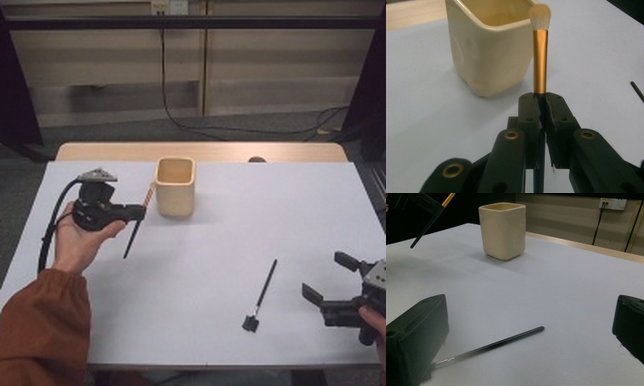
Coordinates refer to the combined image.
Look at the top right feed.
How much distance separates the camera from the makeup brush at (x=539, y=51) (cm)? About 8.4 cm.
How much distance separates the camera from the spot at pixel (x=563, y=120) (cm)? About 7.1 cm.
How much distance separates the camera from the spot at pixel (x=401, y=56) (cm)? About 24.1 cm.
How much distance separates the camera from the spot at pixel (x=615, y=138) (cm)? About 23.6 cm.
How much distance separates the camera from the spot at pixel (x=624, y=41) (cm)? About 38.6 cm.
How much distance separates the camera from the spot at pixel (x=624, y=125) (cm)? About 25.3 cm.
